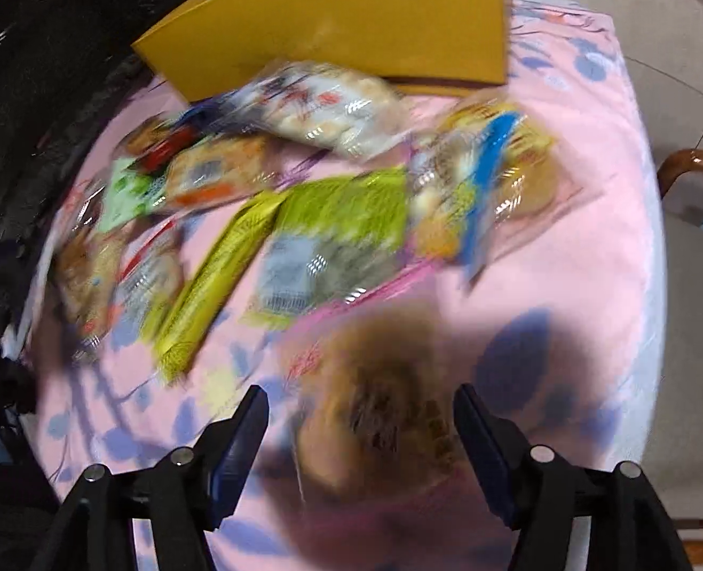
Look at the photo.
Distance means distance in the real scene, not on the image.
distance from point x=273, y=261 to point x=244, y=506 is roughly 5.5 in
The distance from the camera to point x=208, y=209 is 9.3 in.
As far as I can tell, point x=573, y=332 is 5.1 in from the camera.
